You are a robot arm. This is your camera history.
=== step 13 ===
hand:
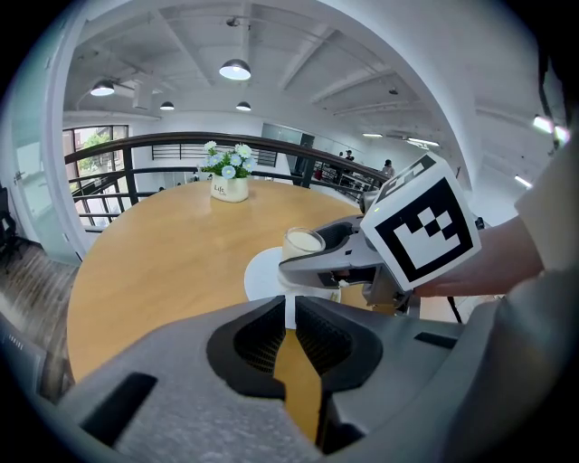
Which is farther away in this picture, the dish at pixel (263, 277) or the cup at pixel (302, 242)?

dish

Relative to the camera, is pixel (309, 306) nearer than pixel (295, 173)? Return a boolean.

True

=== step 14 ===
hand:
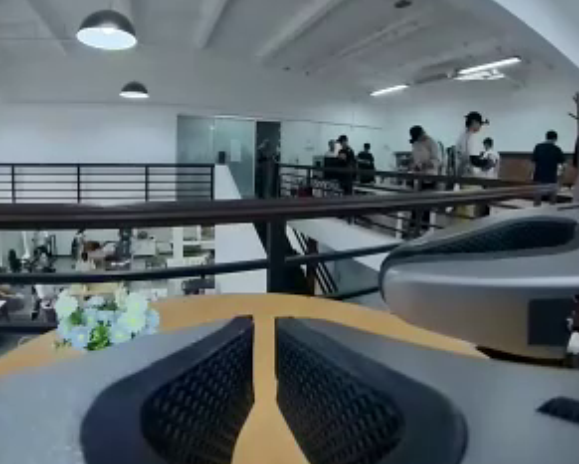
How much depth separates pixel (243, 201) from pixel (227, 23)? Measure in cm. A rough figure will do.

342

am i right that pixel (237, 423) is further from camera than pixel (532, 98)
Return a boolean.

False

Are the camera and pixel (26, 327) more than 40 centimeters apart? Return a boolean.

True

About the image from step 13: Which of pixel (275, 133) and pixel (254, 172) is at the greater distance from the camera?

pixel (275, 133)

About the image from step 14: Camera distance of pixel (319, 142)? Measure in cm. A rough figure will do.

696

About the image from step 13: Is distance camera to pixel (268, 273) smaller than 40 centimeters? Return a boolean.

True

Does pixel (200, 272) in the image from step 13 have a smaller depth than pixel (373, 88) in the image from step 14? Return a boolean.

True

